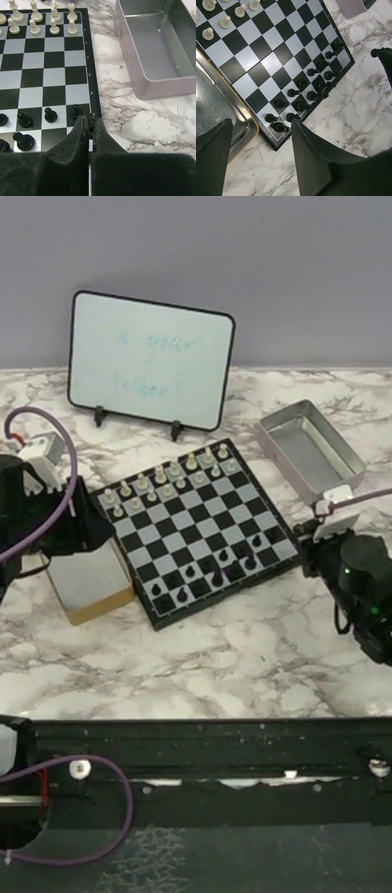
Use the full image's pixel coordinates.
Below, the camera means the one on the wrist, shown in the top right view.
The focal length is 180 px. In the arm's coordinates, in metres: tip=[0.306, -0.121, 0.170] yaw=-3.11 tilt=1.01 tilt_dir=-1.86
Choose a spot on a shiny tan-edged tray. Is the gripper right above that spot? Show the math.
Shiny tan-edged tray: at (197, 110)
Going straight down, the gripper lands at: (221, 117)
Error right in the picture: about -0.037 m
Error up in the picture: about 0.011 m
Picture right, in the arm's axes = (cos(yaw), sin(yaw)) = (cos(-3.11), sin(-3.11)) = (-1.000, -0.032)
Picture up, in the arm's axes = (-sin(yaw), cos(yaw)) = (0.032, -1.000)
Move = error right * picture right + error up * picture up = -0.037 * (-1.000, -0.032) + 0.011 * (0.032, -1.000) = (0.037, -0.010) m
Goal = tip + move = (0.306, -0.121) + (0.037, -0.010) = (0.343, -0.131) m
Length of the move = sqrt(0.037^2 + (-0.010)^2) = 0.038 m
Lined up (within 0.02 m)? 0.038 >= 0.02, so no
